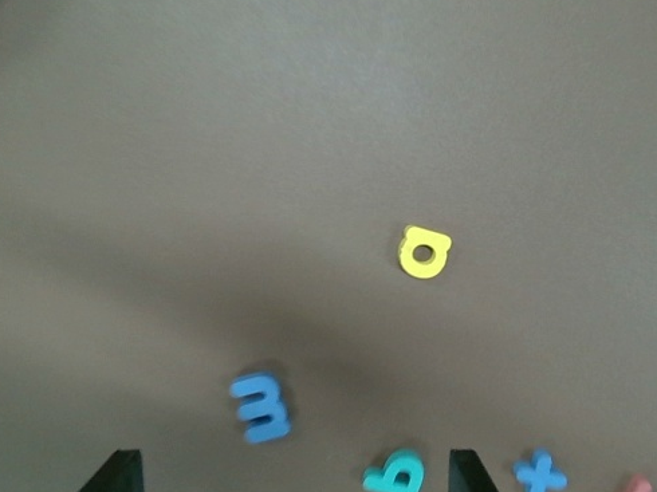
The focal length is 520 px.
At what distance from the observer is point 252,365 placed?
27.7 centimetres

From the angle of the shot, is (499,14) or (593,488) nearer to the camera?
(499,14)

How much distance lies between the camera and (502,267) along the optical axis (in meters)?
0.275

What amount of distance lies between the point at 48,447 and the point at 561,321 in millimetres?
288

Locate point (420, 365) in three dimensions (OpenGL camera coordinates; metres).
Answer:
(0.050, -0.065, -0.281)

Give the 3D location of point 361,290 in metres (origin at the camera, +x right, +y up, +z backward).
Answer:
(0.017, -0.023, -0.273)

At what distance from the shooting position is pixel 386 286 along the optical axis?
27.4 cm

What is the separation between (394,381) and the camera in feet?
0.926

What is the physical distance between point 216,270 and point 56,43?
13.1cm

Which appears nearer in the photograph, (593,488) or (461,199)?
(461,199)

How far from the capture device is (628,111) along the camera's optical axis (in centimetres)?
26.6

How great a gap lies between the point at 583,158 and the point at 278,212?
16.0 cm

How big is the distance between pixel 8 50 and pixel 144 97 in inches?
2.56

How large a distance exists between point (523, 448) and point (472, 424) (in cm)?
3.5

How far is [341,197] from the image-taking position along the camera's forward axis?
0.266m

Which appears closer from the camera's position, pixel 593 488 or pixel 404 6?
pixel 404 6

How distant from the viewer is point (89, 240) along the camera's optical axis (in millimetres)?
262

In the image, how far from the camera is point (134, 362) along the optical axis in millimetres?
273

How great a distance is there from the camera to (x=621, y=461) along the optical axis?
11.70 inches

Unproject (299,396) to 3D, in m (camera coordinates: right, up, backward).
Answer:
(-0.016, -0.082, -0.281)

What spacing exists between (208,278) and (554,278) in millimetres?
184
